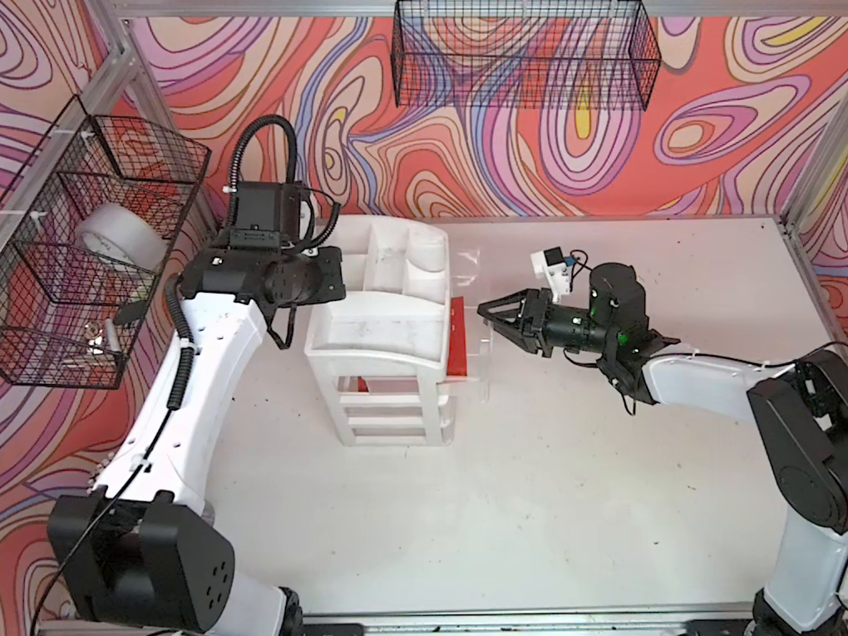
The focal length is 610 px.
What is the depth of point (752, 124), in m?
1.11
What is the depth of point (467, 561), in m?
0.83
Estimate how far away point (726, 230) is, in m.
1.23
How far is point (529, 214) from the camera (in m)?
1.26
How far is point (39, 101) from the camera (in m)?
0.79
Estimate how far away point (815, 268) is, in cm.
120.4
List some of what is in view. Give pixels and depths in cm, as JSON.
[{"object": "white tape roll", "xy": [118, 234], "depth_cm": 74.9}]
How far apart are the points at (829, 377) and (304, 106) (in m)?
0.90
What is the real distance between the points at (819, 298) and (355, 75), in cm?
95.1
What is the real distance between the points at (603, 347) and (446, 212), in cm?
58.7
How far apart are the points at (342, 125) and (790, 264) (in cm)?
88.3
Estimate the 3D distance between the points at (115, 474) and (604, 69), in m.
0.91
